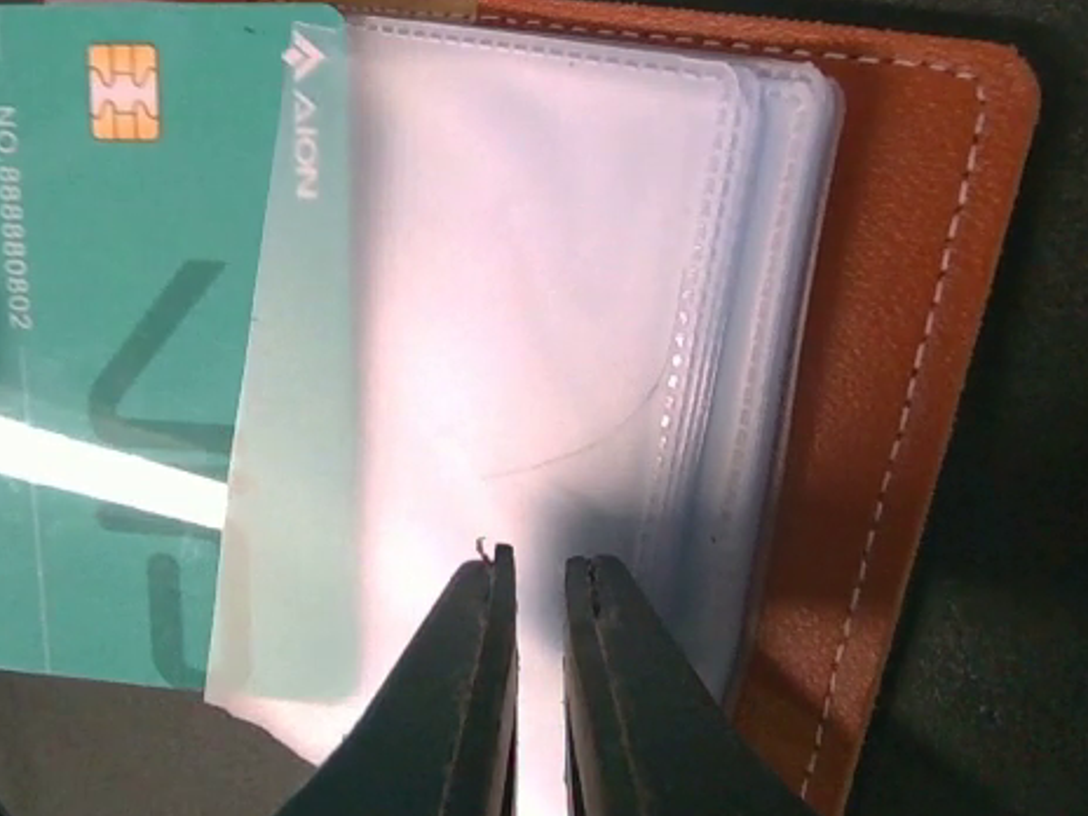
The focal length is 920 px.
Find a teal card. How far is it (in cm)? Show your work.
Location: (132, 167)
Edges: (124, 7), (141, 683)
Span in the image = sqrt((141 - 124)**2 + (683 - 7)**2) = 676 px
Real span ~ 8.6 cm
Depth = focal length * real span / span in the image = 920 * 8.6 / 676 = 11.7 cm
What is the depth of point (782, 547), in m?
0.090
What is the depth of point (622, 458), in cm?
9.1
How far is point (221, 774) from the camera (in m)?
0.145
